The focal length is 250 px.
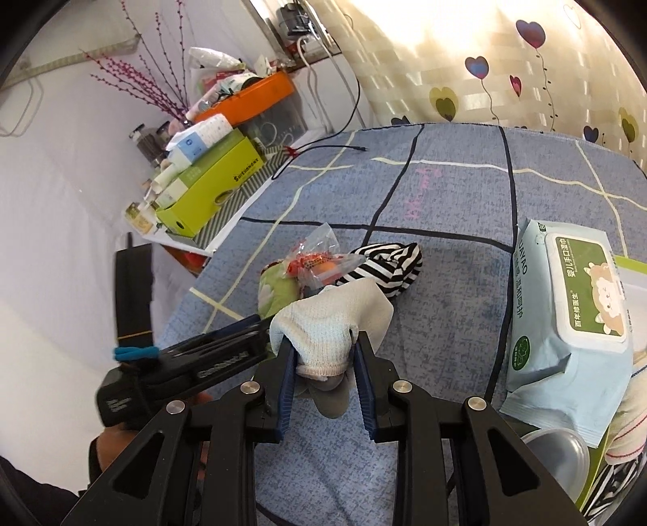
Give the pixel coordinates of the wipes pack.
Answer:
(566, 308)

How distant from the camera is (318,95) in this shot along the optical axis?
22.39 inches

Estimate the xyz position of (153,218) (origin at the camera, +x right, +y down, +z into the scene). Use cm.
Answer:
(-67.1, -22.4, 80.5)

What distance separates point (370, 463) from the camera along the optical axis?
146 millimetres

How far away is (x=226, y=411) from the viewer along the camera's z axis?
0.065m

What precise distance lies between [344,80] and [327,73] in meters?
0.051

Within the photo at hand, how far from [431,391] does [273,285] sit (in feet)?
0.587

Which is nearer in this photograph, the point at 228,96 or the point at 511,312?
the point at 511,312

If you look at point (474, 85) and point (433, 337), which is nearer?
point (433, 337)

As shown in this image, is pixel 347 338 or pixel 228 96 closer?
pixel 347 338

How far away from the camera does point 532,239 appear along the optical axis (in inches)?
5.51

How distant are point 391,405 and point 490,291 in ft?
0.550

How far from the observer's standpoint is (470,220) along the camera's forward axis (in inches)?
9.19

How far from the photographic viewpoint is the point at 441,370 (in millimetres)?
168

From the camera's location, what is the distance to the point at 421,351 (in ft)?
0.608

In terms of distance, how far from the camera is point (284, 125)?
0.614 meters

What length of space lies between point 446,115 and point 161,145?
1.042m

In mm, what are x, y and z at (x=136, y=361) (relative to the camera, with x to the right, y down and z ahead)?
(-113, 52, 113)

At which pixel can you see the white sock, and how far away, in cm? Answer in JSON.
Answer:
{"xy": [330, 324], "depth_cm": 10.9}
